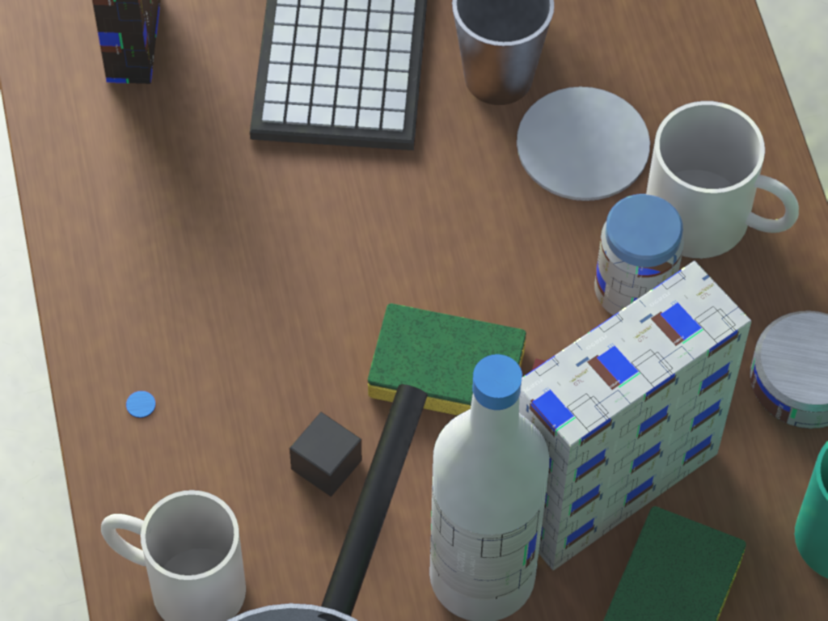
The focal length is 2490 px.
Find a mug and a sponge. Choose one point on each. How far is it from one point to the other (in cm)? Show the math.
Mug: at (714, 162), depth ~ 194.4 cm
Sponge: at (437, 355), depth ~ 184.9 cm
Offset in the image plane ~ 26.4 cm
Depth offset = 194.4 - 184.9 = 9.5 cm
Total distance = sqrt(offset in the image plane**2 + depth offset**2) = sqrt(26.4**2 + 9.5**2) = 28.1 cm
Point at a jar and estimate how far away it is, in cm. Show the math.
Location: (637, 250)
Opposite edges: (599, 250), (680, 261)
Size in pixels = sqrt((680 - 599)**2 + (261 - 250)**2) = 82 px
True size ~ 6.0 cm
Distance = focal length * true size / size in pixels = 2490 * 6.0 / 82 = 182.2 cm
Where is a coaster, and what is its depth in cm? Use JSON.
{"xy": [583, 143], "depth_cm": 197.0}
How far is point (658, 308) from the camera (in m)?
1.669
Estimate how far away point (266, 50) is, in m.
2.000
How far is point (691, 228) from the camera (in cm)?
188.7
